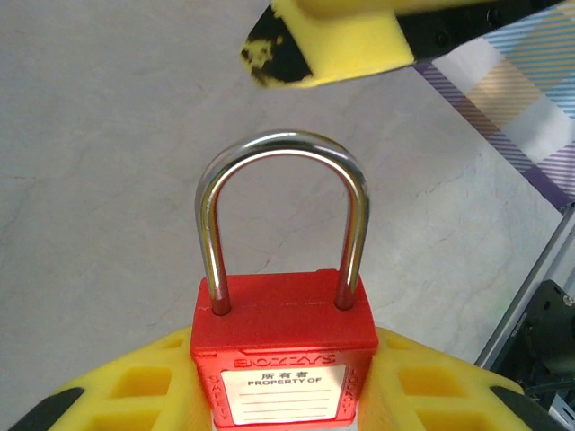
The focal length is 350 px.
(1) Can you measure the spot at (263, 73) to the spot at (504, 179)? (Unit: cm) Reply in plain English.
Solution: The spot at (504, 179) lies at a distance from the spot at (263, 73) of about 56.2 cm.
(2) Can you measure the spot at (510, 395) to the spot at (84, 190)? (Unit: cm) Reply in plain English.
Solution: The spot at (84, 190) lies at a distance from the spot at (510, 395) of about 37.8 cm.
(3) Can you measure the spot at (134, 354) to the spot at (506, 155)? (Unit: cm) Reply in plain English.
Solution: The spot at (506, 155) lies at a distance from the spot at (134, 354) of about 73.6 cm.
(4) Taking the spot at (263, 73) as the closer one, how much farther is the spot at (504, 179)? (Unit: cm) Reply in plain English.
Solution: The additional distance from the camera to the spot at (504, 179), beyond the spot at (263, 73), is 43.3 cm.
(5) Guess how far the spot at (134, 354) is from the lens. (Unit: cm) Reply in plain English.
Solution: Along the camera's viewing axis, the spot at (134, 354) is 7.6 cm out.
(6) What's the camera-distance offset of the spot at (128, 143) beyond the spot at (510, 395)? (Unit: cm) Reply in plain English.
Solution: The distance from the camera to the spot at (128, 143) minus the distance to the spot at (510, 395) comes out to 32.5 cm.
